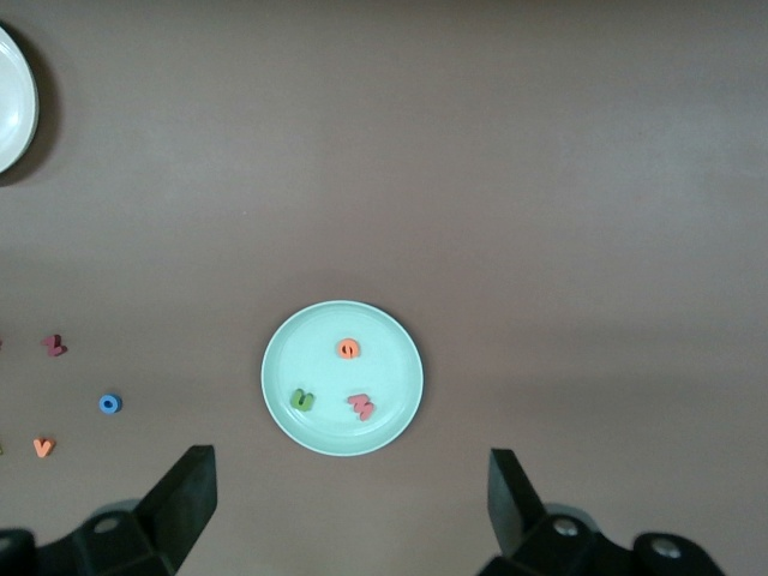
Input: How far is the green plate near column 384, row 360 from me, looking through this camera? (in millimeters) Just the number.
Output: 581
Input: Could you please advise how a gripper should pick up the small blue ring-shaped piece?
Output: Pinch it gently by its sides.
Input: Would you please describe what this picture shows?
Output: A turquoise plate holding three small colourful pieces sits on a plain greyish-brown surface, with more small pieces and part of a white dish to the left and two black gripper fingers at the bottom.
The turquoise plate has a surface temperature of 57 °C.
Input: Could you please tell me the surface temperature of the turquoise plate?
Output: 57 °C
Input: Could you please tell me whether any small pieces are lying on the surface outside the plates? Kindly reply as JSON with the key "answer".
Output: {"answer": "yes"}
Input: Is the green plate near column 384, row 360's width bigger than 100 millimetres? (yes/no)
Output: yes
